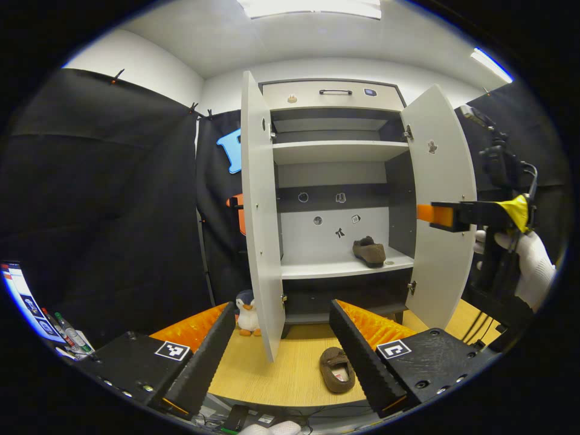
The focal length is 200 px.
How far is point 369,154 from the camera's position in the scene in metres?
0.647

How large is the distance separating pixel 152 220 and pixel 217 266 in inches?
22.90

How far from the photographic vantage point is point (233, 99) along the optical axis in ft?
5.021

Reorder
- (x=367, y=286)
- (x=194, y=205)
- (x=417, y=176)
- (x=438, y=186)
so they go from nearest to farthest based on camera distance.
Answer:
(x=438, y=186) < (x=417, y=176) < (x=367, y=286) < (x=194, y=205)

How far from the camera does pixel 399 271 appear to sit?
648 millimetres

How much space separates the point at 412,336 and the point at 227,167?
48.95 inches

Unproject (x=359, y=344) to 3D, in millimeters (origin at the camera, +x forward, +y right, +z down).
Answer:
(79, 38, 79)

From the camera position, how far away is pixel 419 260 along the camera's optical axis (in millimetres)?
501

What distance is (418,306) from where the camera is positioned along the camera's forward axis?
0.454 metres

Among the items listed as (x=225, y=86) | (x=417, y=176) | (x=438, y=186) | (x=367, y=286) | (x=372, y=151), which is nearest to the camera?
(x=438, y=186)

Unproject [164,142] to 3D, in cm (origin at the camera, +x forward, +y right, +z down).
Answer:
(81.0, -68.0, -46.3)

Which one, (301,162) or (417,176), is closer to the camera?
(417,176)

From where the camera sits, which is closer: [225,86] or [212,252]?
[212,252]

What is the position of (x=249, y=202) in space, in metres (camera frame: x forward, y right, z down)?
(0.313, -0.066, -0.028)

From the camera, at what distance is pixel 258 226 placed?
1.151ft

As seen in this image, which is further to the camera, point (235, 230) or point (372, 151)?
point (235, 230)

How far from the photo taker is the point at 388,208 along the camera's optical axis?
0.792 m

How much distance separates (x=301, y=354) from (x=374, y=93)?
3.441 feet

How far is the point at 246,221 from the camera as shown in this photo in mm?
316

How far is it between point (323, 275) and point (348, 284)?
12.58 inches

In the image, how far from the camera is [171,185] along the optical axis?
2.958 feet

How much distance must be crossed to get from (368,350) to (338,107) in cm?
68.4

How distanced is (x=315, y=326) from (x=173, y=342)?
2.393 ft
